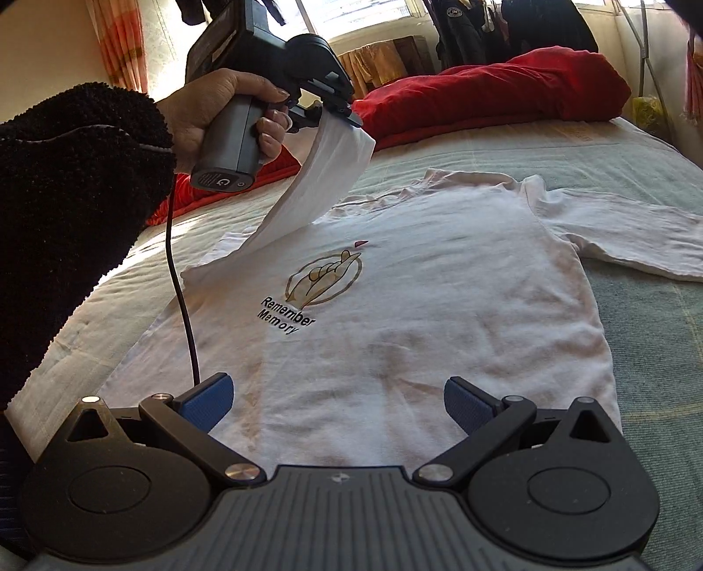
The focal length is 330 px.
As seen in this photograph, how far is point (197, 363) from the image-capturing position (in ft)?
0.924

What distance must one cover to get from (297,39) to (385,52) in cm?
165.0

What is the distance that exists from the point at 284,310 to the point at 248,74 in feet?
0.665

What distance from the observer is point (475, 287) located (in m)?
0.230

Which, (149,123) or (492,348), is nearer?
(149,123)

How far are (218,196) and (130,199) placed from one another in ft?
2.963

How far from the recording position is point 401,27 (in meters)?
1.679

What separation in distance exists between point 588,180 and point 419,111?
18.31 inches

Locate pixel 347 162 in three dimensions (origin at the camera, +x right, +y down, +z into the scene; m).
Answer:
(0.008, -0.163, 0.359)

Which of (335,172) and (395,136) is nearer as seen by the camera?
(335,172)

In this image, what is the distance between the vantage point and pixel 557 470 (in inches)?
1.92

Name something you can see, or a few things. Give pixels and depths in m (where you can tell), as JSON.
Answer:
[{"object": "black cable", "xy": [181, 299]}, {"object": "white shirt", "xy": [422, 316], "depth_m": 0.228}]

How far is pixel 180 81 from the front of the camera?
1718 mm

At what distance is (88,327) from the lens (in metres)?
0.507

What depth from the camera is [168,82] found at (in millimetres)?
1612

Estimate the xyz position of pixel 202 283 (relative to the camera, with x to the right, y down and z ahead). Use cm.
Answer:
(-18.7, -2.5, 41.6)

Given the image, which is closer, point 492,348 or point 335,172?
point 492,348

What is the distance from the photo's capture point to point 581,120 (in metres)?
0.511
